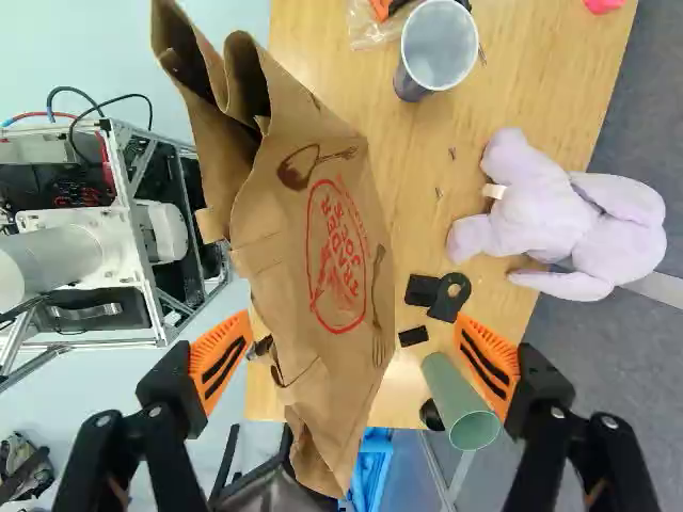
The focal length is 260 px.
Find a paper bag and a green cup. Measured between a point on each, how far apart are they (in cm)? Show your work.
Paper bag: at (290, 192), depth ≈ 21.1 cm
Green cup: at (473, 426), depth ≈ 46.0 cm
Offset across the image ≈ 44.6 cm
Depth offset = 46.0 - 21.1 = 24.9 cm
Distance = √(offset across the image² + depth offset²) = √(44.6² + 24.9²) = 51.1 cm
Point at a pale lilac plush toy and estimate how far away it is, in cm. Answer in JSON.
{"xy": [553, 213], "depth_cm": 36.7}
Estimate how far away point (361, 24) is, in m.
0.383
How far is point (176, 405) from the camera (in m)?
0.111
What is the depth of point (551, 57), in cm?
41.9
